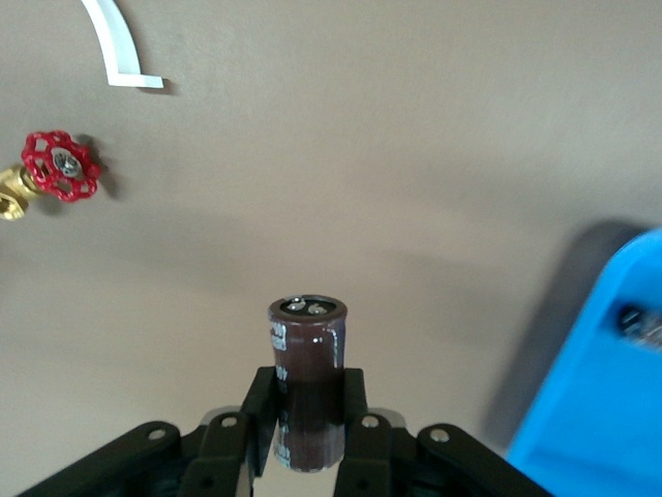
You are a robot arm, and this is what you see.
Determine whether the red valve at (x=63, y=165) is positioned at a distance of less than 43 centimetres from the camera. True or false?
True.
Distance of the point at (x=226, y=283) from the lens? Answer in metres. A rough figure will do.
0.33 metres.
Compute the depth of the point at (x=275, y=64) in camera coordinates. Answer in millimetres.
272 millimetres.
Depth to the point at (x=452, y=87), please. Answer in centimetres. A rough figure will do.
27 centimetres.
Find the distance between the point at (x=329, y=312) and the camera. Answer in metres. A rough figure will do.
0.15 metres.
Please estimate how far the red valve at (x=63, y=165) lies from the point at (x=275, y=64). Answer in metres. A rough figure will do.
0.16 metres.
